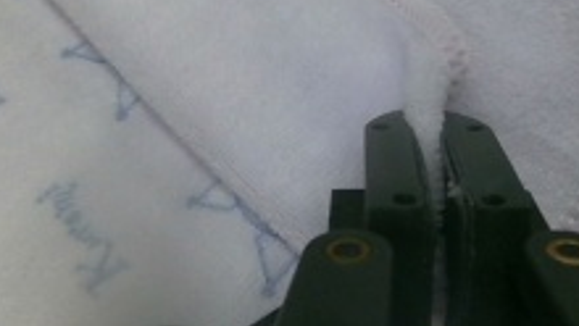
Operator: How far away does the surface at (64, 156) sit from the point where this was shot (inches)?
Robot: About 5.5 inches.
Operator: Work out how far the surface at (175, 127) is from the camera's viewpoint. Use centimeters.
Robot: The surface at (175, 127) sits about 13.7 centimeters away.
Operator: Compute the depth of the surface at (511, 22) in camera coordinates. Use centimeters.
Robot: It's roughly 11.9 centimeters from the lens.
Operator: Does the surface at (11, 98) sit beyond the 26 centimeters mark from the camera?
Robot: nope
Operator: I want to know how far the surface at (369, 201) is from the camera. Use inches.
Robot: It's about 3.1 inches away.
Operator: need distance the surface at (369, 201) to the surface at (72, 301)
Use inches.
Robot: 2.7 inches or so.
